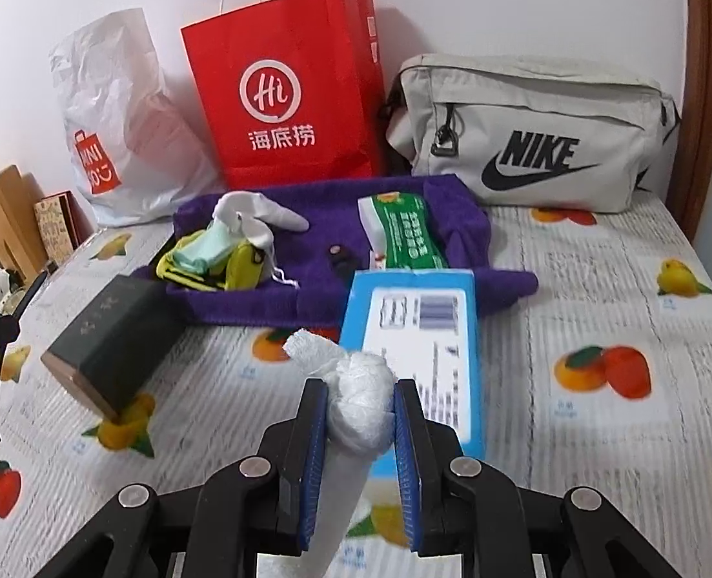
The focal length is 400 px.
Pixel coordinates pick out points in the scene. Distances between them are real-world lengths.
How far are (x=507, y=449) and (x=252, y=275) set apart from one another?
0.278 metres

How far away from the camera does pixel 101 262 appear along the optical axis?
50.0 centimetres

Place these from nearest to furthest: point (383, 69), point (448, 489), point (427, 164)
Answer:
point (448, 489) → point (427, 164) → point (383, 69)

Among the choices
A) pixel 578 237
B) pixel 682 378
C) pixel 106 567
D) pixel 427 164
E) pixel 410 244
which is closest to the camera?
pixel 106 567

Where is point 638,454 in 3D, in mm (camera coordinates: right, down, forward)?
(188, 111, 199)

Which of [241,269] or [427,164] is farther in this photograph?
[427,164]

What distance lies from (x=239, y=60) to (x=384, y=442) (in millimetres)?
481

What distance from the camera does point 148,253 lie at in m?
0.490

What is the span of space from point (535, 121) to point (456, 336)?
297 mm

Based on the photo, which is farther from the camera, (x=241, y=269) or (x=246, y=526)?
(x=241, y=269)

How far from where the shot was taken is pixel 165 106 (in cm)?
49.1

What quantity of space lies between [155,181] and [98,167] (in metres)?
0.096

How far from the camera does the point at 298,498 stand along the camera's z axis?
6.9 centimetres

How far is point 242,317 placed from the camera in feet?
1.116

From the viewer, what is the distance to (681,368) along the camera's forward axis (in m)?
0.239

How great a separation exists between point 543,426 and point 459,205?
0.770 feet

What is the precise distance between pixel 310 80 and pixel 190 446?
1.329 feet

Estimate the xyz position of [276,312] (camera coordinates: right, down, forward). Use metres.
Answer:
(-0.067, 0.020, 0.333)

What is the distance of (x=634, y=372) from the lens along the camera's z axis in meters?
0.249

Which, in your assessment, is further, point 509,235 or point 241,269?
point 509,235

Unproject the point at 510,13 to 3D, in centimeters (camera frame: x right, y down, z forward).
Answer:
(21.0, -37.7, 41.8)

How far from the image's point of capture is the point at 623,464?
0.650 ft

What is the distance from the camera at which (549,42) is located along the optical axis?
429mm
